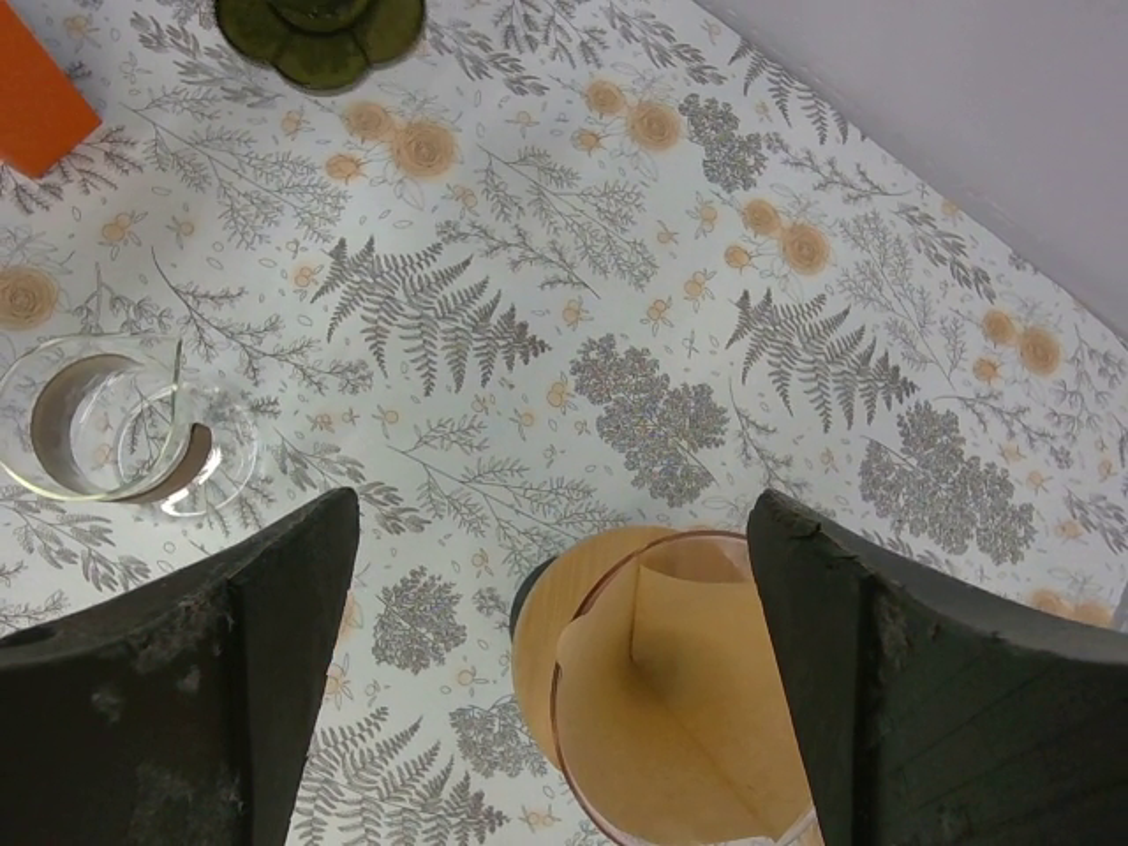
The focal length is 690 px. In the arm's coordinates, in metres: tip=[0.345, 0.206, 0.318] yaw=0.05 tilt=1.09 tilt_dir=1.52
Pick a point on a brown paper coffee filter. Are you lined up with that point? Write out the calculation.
Brown paper coffee filter: pixel (675, 735)
Spot straight below the gripper: (460, 545)
Gap right in the image ≈ 0.081 m
Gap up in the image ≈ -0.083 m
Image right, in the arm's axes = (cos(yaw), sin(yaw)) = (cos(0.05), sin(0.05)) = (0.999, 0.050)
Image up, in the arm's axes = (-sin(yaw), cos(yaw)) = (-0.050, 0.999)
Move = gap right × image right + gap up × image up = 0.081 × (0.999, 0.050) + (-0.083) × (-0.050, 0.999) = (0.085, -0.079) m
Goal = tip + move = (0.345, 0.206) + (0.085, -0.079) = (0.430, 0.127) m
Distance to move = √(0.085² + (-0.079)²) = 0.116 m
Lined up (within 0.02 m)? 0.116 ≥ 0.02, so no
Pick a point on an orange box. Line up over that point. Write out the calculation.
Orange box: pixel (44, 113)
Spot straight below the gripper: (460, 545)
Gap right in the image ≈ -0.247 m
Gap up in the image ≈ 0.246 m
Image right, in the arm's axes = (cos(yaw), sin(yaw)) = (cos(0.05), sin(0.05)) = (0.999, 0.050)
Image up, in the arm's axes = (-sin(yaw), cos(yaw)) = (-0.050, 0.999)
Move = gap right × image right + gap up × image up = -0.247 × (0.999, 0.050) + 0.246 × (-0.050, 0.999) = (-0.259, 0.233) m
Goal = tip + move = (0.345, 0.206) + (-0.259, 0.233) = (0.086, 0.439) m
Distance to move = √((-0.259)² + 0.233²) = 0.348 m
Lined up already (within 0.02 m)? 0.348 ≥ 0.02, so no
